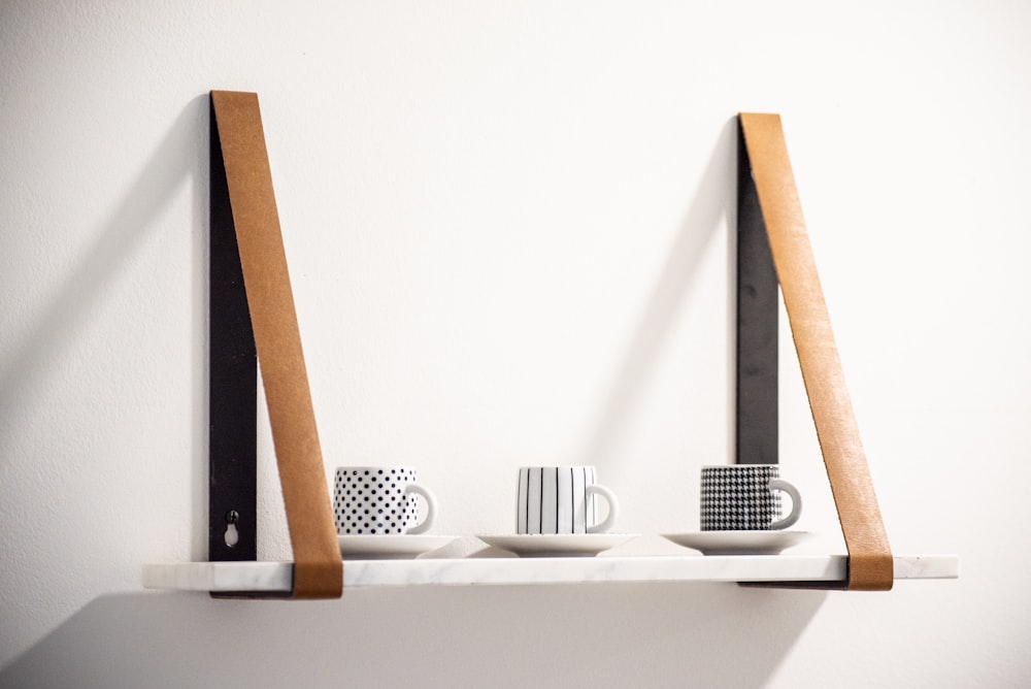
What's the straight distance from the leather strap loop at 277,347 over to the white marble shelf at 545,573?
That's roughly 0.9 feet.
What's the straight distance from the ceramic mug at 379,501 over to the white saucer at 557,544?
That's roughly 0.5 feet.
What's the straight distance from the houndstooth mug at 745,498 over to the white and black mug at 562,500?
That's roughly 0.5 feet.
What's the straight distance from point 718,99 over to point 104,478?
That's roughly 2.1 feet.
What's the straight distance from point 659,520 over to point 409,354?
That's roughly 0.9 feet.
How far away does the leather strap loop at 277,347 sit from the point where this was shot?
Roughly 4.1 feet from the viewpoint.
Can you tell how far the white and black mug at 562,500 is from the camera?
The depth is 4.3 feet.
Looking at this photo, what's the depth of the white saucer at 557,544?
The white saucer at 557,544 sits about 4.2 feet away.
